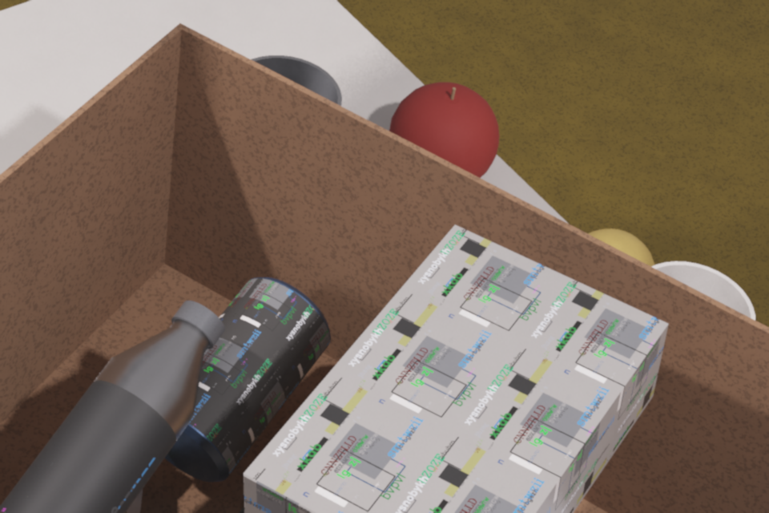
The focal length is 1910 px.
What's the z-distance of the can at (249,375) from the camera in meters?
About 1.17 metres from the camera.
What's the z-distance of the spot at pixel (267,142) from the camera in meters?
About 1.22 metres from the camera.
What's the z-distance of the spot at pixel (758,236) from the camera in meters?
About 2.73 metres from the camera.
What's the z-distance of the spot at pixel (211,32) from the camera in meters?
About 1.54 metres from the camera.
What's the z-distance of the spot at pixel (659,252) from the camera in meters?
About 2.68 metres from the camera.
What's the z-distance of the spot at pixel (63,260) from the camera in meters?
About 1.21 metres from the camera.
